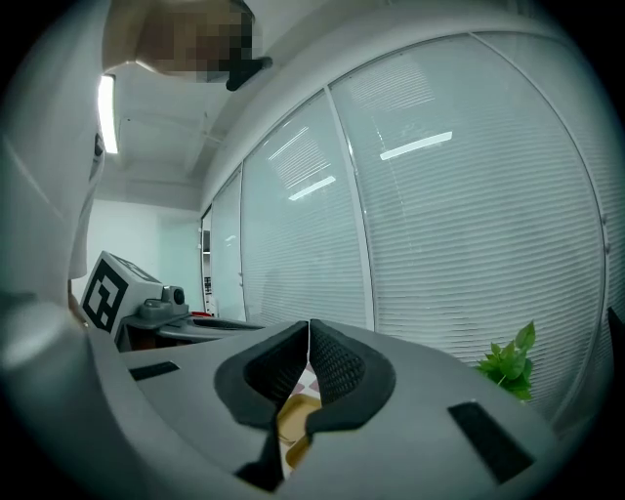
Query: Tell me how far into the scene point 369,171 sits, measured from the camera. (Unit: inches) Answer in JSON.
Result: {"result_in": 23.3}
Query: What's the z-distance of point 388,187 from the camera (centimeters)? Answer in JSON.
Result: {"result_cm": 54.4}
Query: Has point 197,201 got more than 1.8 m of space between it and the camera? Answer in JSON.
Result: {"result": true}
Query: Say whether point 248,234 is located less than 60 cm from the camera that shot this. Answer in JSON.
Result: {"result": false}
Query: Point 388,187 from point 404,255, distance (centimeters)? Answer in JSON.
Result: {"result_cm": 28.0}
